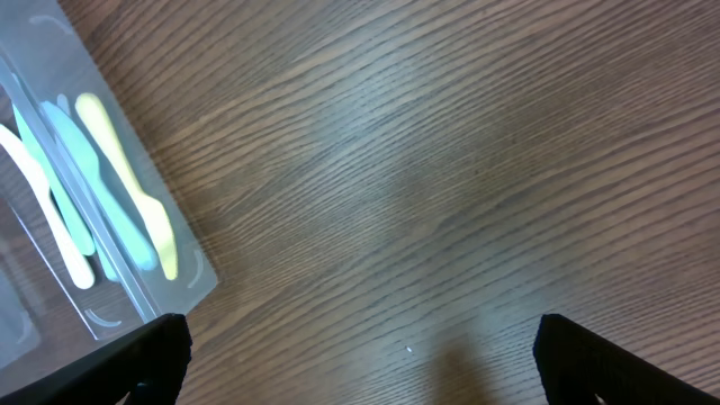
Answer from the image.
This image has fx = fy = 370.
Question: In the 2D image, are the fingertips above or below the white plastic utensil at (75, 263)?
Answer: The fingertips appear below the white plastic utensil at (75, 263) in the 2D image.

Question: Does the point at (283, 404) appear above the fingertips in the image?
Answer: No.

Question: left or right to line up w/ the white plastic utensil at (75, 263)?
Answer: Left!

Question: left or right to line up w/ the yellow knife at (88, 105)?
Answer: Left!

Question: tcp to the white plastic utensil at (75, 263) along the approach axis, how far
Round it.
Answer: It's 8 in.

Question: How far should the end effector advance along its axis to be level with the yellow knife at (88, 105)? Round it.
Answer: 9 in along the approach axis.

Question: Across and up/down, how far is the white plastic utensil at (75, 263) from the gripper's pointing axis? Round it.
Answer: Move the gripper 11 in to the left and 5 in down.

